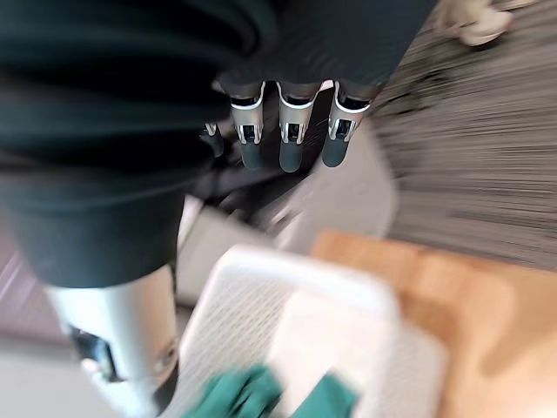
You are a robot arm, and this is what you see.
Relative to the camera, the surface at <260, 92> sits at a depth of 12.3 centimetres.
distance from the surface at <260, 92> to the surface at <271, 57> is roughly 6.3 centimetres
The camera sees the surface at <77, 128> at a depth of 4.4 centimetres.
Depth-wise, the surface at <481, 199> exceeds the surface at <125, 254> by 76.2 centimetres.
